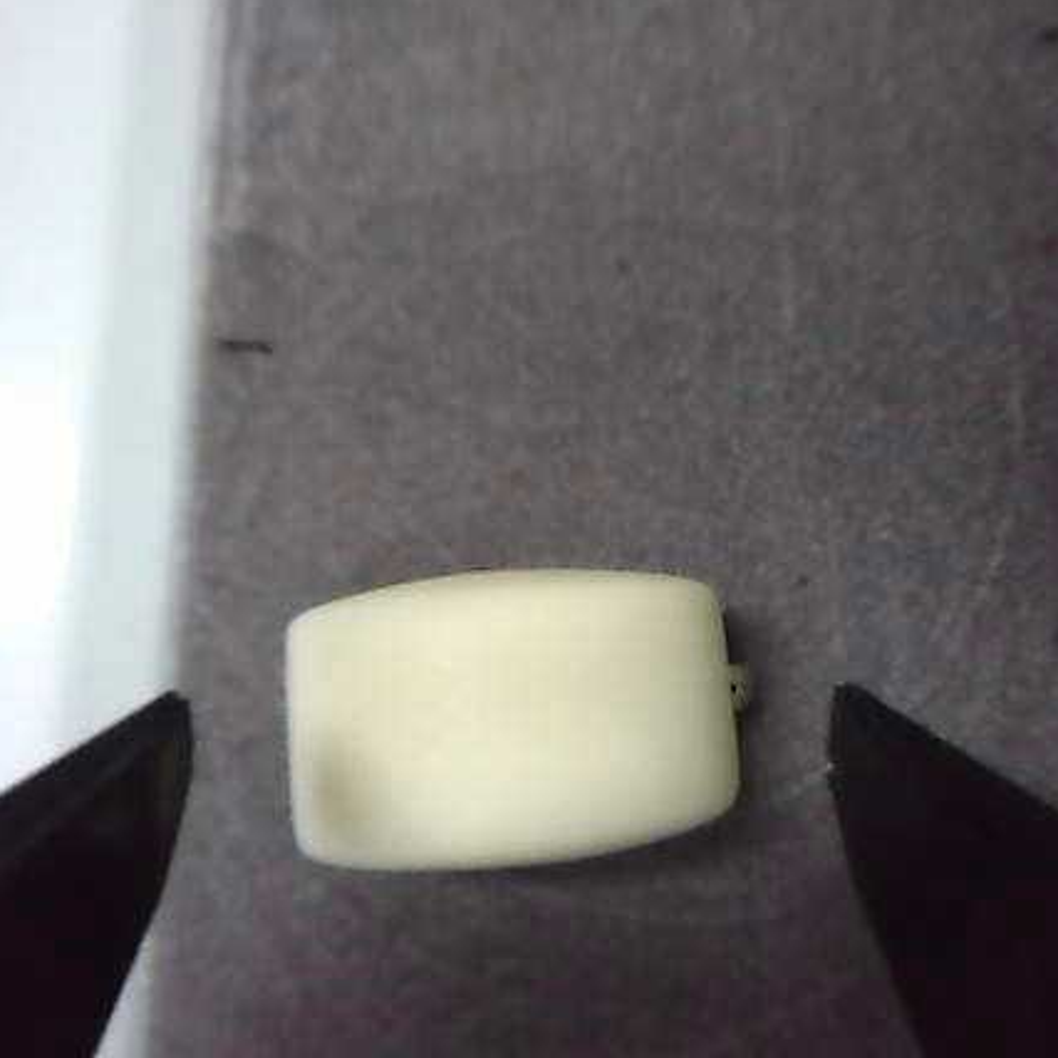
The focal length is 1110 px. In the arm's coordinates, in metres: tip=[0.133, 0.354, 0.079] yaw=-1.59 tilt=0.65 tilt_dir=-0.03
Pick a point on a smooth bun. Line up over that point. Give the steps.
Smooth bun: at (511, 714)
Where the gripper would land: (516, 732)
Offset right in the image ≈ -0.001 m
Offset up in the image ≈ 0.003 m
Image right, in the arm's axes = (cos(yaw), sin(yaw)) = (cos(-1.59), sin(-1.59)) = (-0.019, -1.000)
Image up, in the arm's axes = (-sin(yaw), cos(yaw)) = (1.000, -0.019)
Move = offset right × image right + offset up × image up = -0.001 × (-0.019, -1.000) + 0.003 × (1.000, -0.019) = (0.003, 0.001) m
New position = tip + move = (0.133, 0.354) + (0.003, 0.001) = (0.136, 0.355) m
Length of the move = √(0.003² + 0.001²) = 0.003 m
Lined up before the move (within 0.02 m)? 0.003 < 0.02, so yes
